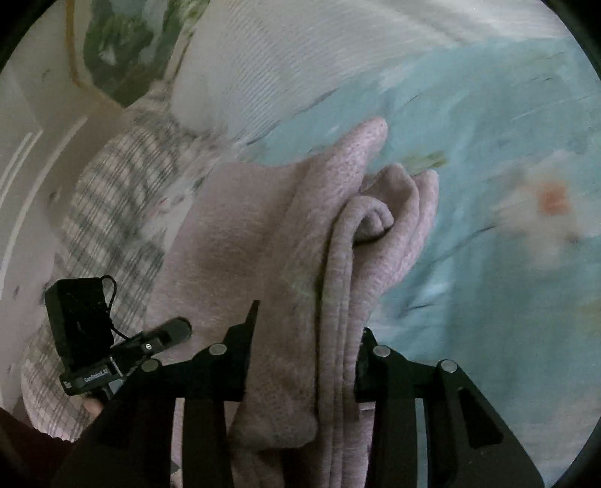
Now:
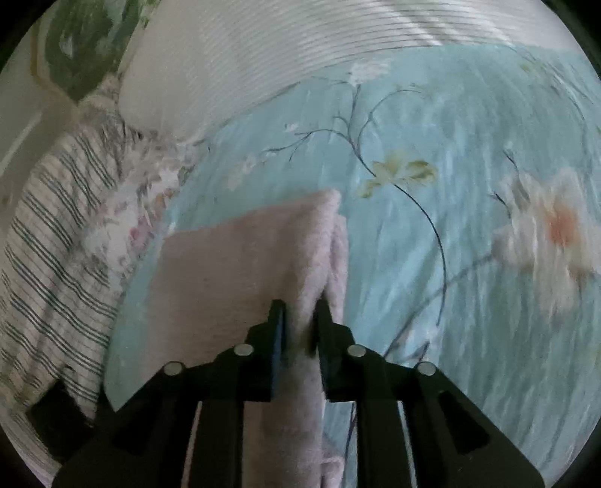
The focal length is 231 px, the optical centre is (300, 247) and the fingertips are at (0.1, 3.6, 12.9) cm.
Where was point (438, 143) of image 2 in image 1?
[450, 137]
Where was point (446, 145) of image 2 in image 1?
[456, 138]
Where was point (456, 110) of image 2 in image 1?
[467, 107]
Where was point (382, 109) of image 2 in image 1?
[406, 110]
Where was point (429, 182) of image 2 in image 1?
[442, 170]
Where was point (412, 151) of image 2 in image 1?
[429, 144]
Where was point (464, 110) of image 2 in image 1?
[473, 106]
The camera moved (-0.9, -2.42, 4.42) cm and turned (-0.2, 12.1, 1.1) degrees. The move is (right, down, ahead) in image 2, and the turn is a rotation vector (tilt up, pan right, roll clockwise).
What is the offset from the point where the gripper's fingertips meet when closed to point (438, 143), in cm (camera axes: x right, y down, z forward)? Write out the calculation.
Match in image 1: (450, 137)
Lens distortion: too large to triangulate
Depth by eye ≈ 15.4 cm
Right of the camera ≈ 11.7 cm
Down from the camera ≈ -8.7 cm
From the fingertips = (right, down, depth) − fingertips = (11.7, -8.7, 15.4) − (0.1, 3.6, 12.9) = (11.6, -12.3, 2.5) cm
Between the fingers? no
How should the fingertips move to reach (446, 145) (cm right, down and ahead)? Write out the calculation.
Match in image 1: (456, 138)
Lens distortion: too large to triangulate
Depth by eye ≈ 14.9 cm
Right of the camera ≈ 12.0 cm
Down from the camera ≈ -8.4 cm
From the fingertips = (right, down, depth) − fingertips = (12.0, -8.4, 14.9) − (0.1, 3.6, 12.9) = (11.9, -12.0, 2.0) cm
Between the fingers? no
